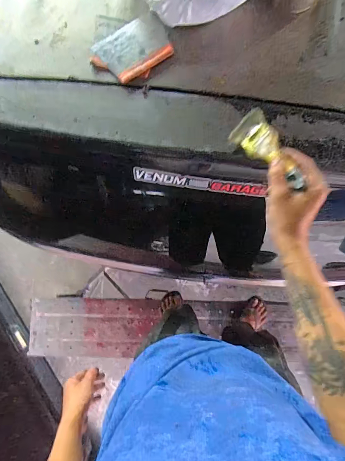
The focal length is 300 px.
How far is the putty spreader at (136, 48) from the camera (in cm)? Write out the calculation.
Opposite edges: (93, 65), (162, 23)
Actual size ≈ 15.6 cm
Size in the image = √((162 − 93)² + (65 − 23)²) = 81 px
Depth = focal length × actual size / size in the image = 300 × 15.6 / 81 = 57.8 cm
